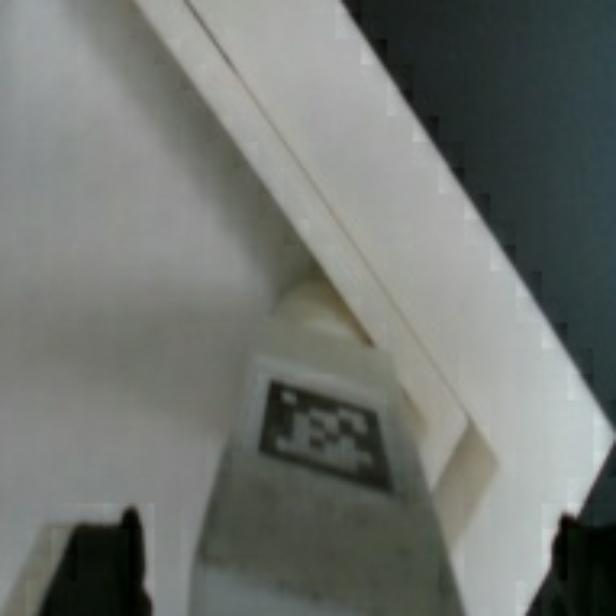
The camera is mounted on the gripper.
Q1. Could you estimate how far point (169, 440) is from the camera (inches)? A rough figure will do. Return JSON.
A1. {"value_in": 6}

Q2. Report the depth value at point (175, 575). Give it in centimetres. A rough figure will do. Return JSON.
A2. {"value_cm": 15}

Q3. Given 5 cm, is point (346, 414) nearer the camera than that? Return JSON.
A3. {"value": false}

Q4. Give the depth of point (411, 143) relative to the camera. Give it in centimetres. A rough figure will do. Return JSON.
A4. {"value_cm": 11}

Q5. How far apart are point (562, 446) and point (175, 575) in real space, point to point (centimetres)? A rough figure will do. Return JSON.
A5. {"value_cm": 11}

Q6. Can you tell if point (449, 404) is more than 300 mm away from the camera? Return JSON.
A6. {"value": false}

